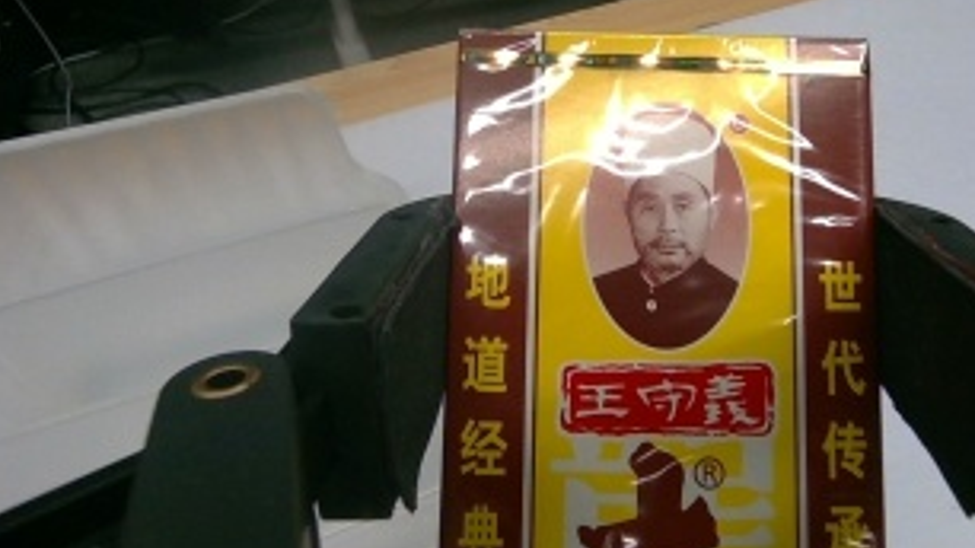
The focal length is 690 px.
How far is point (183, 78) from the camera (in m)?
1.498
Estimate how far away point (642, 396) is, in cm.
8.5
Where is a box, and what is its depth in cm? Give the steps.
Location: (664, 463)
Opposite edges: (450, 310), (871, 310)
Apparent span = 871 - 450 = 421 px
True span ≈ 5.3 cm
Depth = focal length × true span / apparent span = 690 × 5.3 / 421 = 8.7 cm
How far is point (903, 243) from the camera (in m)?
0.083
